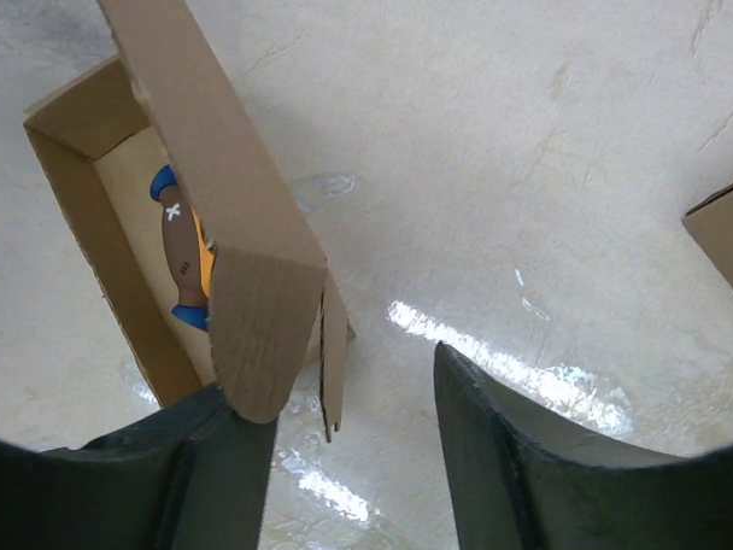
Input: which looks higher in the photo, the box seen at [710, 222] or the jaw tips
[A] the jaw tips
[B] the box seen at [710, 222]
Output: [B]
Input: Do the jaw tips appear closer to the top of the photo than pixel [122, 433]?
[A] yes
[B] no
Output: [A]
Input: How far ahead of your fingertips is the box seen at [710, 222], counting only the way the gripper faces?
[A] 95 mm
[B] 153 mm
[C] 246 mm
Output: [A]
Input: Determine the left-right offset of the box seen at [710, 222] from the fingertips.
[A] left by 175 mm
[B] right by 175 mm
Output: [B]
